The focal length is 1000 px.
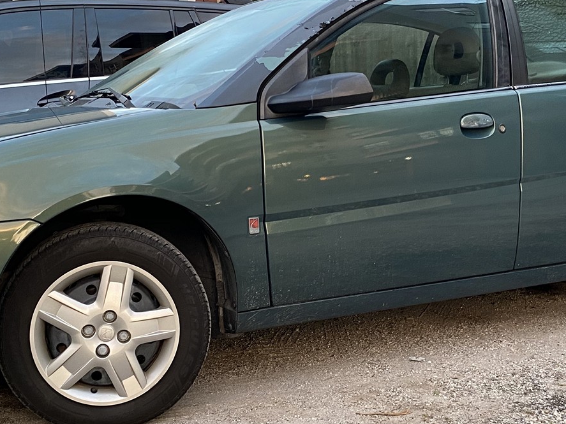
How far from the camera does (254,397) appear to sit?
3.76 m

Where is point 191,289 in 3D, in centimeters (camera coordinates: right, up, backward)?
(-31, -27, -343)

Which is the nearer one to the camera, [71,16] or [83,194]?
[83,194]

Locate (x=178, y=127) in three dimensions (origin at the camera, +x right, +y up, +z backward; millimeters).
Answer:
(-371, 298, -3530)

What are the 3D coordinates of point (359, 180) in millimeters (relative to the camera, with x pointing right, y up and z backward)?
(287, 117, -3737)

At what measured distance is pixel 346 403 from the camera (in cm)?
366

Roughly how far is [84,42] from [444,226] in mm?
3549

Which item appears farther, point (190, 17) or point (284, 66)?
point (190, 17)

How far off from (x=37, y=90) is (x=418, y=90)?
127 inches

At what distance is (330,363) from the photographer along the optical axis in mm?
4148

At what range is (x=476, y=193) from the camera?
400cm

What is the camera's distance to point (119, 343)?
3.35 meters

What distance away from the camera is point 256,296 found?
143 inches

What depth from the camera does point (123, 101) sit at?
403 centimetres

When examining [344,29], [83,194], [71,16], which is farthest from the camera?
[71,16]

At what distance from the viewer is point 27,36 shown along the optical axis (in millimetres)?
6508

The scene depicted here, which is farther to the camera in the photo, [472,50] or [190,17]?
[190,17]

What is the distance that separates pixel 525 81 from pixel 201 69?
4.48ft

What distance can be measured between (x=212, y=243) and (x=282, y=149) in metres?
0.42

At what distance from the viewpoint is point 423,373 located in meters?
3.98

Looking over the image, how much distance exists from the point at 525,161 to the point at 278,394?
4.58ft

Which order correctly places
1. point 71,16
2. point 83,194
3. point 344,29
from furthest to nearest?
point 71,16
point 344,29
point 83,194

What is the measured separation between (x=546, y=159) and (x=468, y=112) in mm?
424
